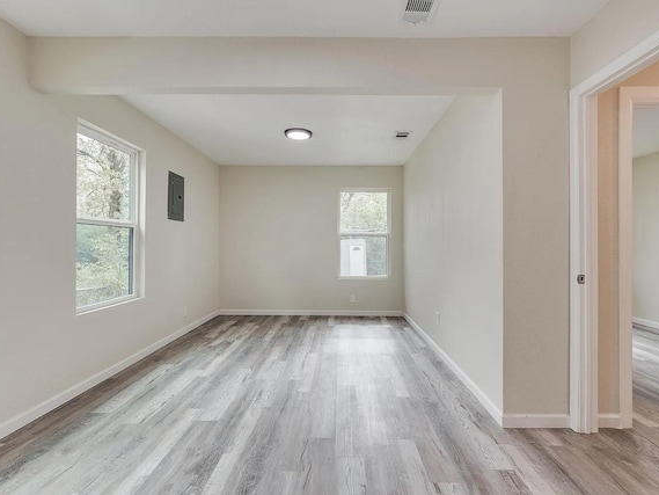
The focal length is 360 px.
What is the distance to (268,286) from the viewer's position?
6078 mm

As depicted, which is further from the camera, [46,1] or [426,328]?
[426,328]

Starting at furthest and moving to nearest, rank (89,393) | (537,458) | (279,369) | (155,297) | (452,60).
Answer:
(155,297) > (279,369) > (89,393) > (452,60) > (537,458)

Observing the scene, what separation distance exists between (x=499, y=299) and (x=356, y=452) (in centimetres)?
128

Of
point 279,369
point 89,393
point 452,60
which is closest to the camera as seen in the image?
point 452,60

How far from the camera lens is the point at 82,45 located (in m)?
2.34

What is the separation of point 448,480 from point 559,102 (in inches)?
89.5

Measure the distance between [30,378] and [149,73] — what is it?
6.90 ft

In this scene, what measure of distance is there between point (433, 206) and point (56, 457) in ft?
12.0

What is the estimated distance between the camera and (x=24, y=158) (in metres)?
2.37

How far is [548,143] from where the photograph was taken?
223 centimetres

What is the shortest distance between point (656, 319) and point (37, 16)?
732 centimetres

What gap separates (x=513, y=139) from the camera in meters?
2.26

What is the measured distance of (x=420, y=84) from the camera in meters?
2.27

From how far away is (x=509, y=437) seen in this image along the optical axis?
2.13 meters

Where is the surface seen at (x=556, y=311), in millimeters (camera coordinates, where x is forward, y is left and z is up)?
(2224, -1425, -400)

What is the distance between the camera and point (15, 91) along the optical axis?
7.54 feet

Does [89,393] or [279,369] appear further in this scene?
[279,369]

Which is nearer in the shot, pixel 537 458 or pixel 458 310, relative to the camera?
pixel 537 458

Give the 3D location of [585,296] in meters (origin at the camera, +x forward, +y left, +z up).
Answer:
(2.12, -1.53, -0.29)

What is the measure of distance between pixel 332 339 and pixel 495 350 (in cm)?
243

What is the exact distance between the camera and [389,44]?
2269 mm

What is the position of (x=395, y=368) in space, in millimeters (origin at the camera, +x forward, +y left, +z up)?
(3409, -629, -1142)
